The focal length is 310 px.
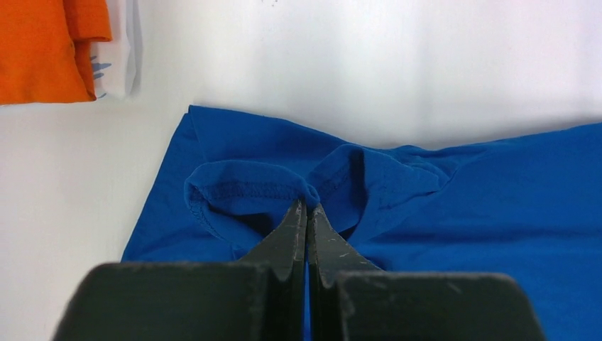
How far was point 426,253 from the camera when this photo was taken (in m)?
0.261

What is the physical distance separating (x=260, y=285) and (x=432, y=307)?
1.8cm

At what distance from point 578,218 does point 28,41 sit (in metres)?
0.433

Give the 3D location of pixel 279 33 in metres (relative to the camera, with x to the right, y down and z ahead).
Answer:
(-0.022, -0.112, 0.251)

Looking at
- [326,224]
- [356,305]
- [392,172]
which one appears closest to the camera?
[356,305]

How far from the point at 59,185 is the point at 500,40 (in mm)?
391

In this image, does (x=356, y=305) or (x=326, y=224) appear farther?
(x=326, y=224)

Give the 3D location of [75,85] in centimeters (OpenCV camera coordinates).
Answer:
(-15.1, -5.6, 19.8)

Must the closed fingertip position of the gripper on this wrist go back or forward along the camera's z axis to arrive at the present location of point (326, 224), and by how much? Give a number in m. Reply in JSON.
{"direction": "back", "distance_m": 0.039}

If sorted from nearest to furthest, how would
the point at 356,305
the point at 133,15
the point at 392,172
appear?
the point at 356,305 < the point at 392,172 < the point at 133,15

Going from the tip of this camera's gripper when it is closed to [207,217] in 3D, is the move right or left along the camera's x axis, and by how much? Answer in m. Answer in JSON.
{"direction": "left", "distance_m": 0.049}

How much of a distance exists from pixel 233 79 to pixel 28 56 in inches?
5.10

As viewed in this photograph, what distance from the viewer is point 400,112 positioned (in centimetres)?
25.8

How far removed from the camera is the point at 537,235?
26.6 cm

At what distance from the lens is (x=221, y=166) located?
0.147m

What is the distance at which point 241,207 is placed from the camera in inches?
6.04

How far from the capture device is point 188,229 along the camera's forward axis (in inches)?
10.02

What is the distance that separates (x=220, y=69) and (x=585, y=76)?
31.1 cm

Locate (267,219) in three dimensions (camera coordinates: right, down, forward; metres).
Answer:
(-0.020, 0.025, 0.156)

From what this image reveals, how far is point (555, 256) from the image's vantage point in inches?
10.46

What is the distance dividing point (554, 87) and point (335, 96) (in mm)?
190

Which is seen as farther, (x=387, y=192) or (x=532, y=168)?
(x=532, y=168)

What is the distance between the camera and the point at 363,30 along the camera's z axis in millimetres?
253

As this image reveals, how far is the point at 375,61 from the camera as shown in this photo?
25.5 cm

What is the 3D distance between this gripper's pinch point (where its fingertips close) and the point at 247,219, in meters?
0.032

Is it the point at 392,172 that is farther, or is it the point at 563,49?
the point at 563,49

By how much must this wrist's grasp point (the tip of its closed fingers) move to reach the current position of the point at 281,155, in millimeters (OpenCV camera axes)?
(-20, -32, 103)
